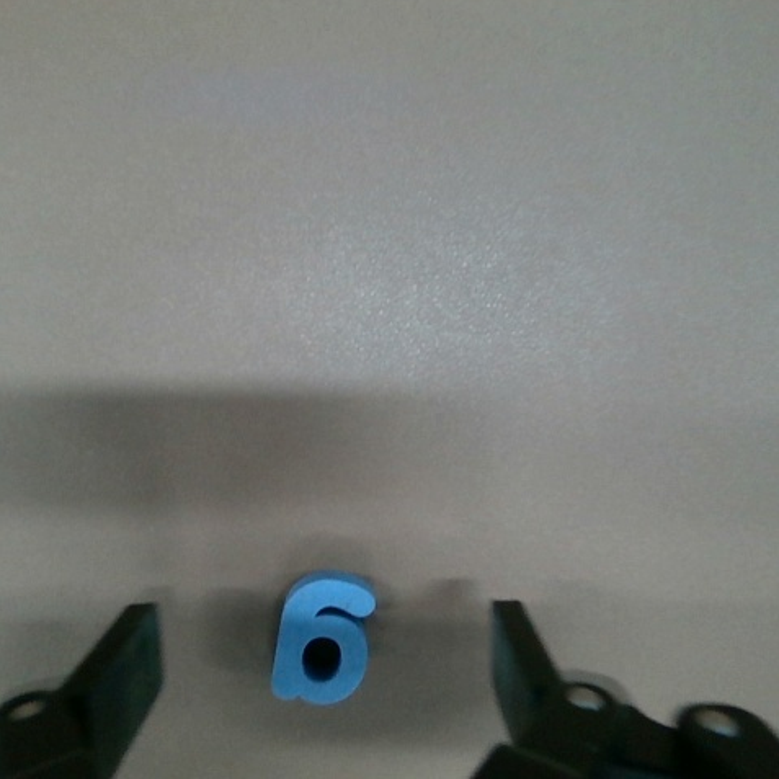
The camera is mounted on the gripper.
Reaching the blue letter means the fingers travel 1 millimeter to the left, 5 millimeters down and 2 millimeters back.
